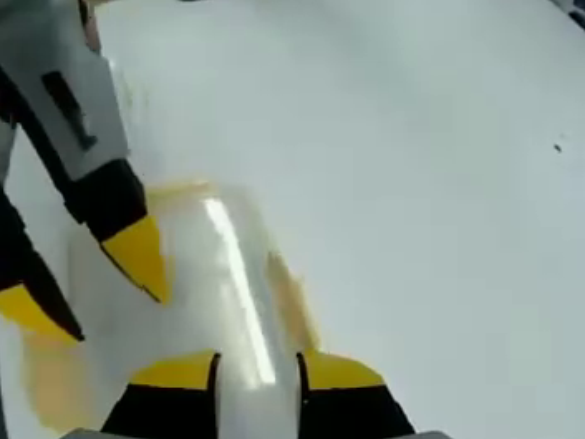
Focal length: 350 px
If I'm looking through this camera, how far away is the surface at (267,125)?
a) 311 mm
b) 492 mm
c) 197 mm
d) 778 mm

a

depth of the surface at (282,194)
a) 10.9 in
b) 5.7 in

a

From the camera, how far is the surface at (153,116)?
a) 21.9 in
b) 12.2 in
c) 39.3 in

b

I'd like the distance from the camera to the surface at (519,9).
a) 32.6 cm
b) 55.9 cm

b

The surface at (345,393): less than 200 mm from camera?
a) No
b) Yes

b

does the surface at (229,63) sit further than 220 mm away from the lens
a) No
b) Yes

b

